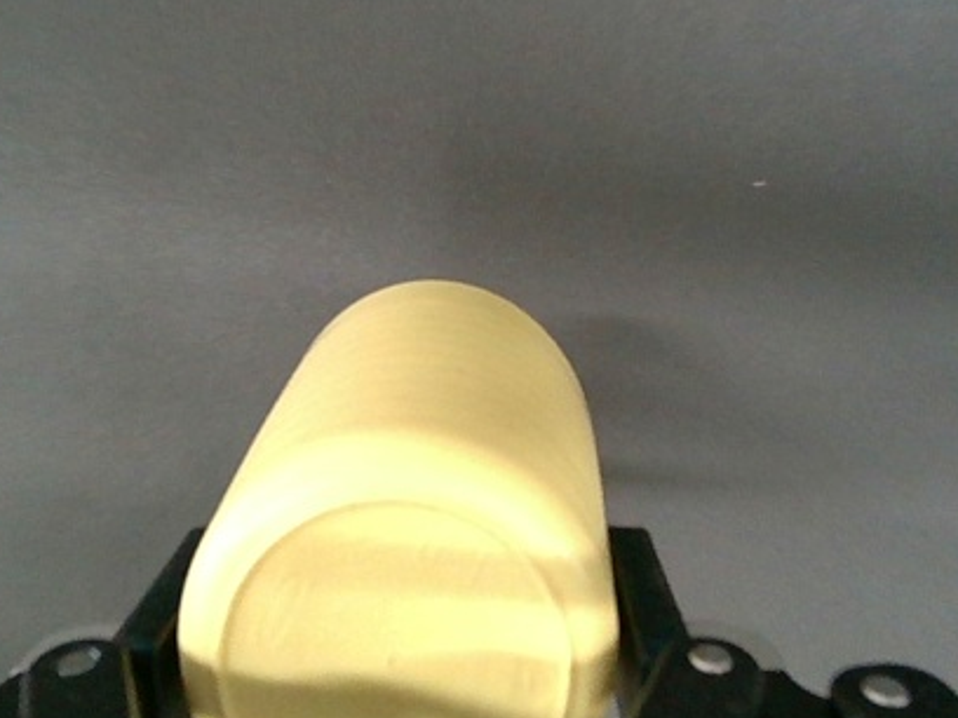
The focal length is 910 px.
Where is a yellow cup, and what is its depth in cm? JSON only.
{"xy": [397, 632], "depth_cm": 11.7}
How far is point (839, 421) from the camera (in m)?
0.251
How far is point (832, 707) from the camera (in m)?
0.108
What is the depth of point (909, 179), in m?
0.248
